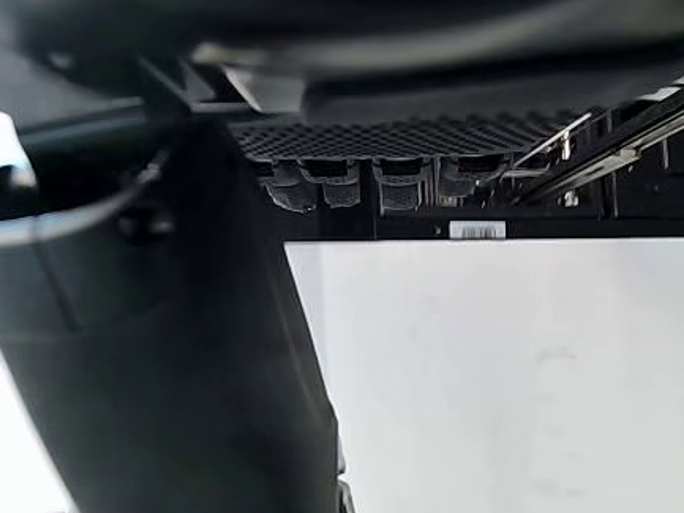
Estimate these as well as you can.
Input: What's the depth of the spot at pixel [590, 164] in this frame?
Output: Around 17.3 in.
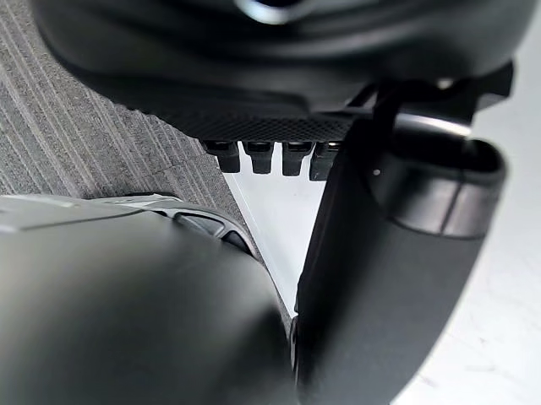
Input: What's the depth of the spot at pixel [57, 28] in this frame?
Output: Around 1.6 in.
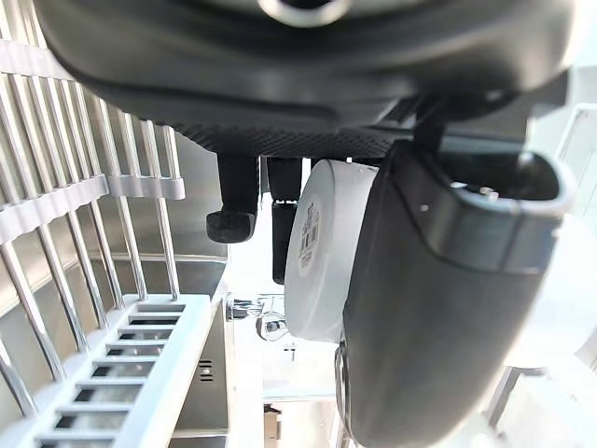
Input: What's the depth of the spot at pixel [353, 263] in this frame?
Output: Around 2.9 in.
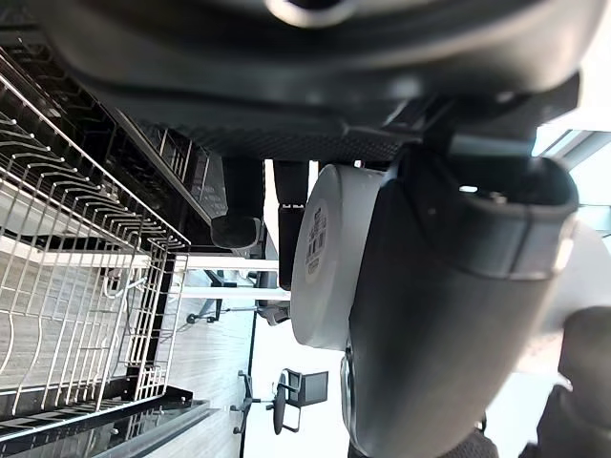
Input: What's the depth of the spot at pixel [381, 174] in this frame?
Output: Around 3.6 in.
